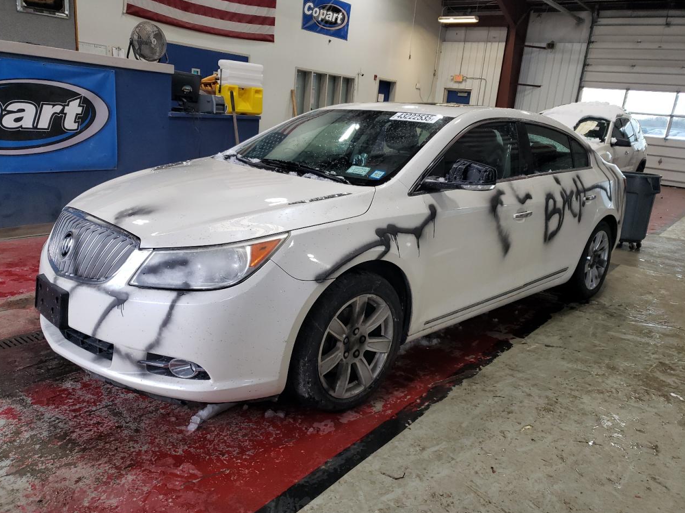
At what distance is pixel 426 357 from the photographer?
325 cm

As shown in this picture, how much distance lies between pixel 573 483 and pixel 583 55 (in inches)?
689

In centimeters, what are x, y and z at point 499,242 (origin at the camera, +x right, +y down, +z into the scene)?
(90, -8, 309)

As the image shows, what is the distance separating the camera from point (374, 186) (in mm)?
2535

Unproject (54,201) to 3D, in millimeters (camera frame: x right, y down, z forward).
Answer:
(-2884, -548, 5393)

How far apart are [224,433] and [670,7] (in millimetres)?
17827

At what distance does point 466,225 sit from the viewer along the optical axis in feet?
9.31

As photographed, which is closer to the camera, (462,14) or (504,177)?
(504,177)

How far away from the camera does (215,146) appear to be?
712 centimetres

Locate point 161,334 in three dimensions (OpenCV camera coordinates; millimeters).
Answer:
(-657, 284, 1957)

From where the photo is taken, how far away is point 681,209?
441 inches

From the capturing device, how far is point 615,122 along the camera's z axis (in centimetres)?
978

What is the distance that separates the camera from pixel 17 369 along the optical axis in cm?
272

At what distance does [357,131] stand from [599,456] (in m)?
2.03

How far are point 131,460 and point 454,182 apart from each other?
1.89 m

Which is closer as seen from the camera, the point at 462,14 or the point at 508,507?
the point at 508,507

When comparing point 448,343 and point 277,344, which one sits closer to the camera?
point 277,344

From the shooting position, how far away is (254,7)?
39.1ft

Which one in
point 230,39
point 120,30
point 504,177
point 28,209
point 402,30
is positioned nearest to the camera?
point 504,177

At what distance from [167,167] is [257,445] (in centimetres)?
169

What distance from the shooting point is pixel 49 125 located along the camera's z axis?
516 cm

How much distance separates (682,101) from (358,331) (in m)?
17.1

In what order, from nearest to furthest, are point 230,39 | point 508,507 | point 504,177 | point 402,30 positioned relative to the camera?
point 508,507, point 504,177, point 230,39, point 402,30
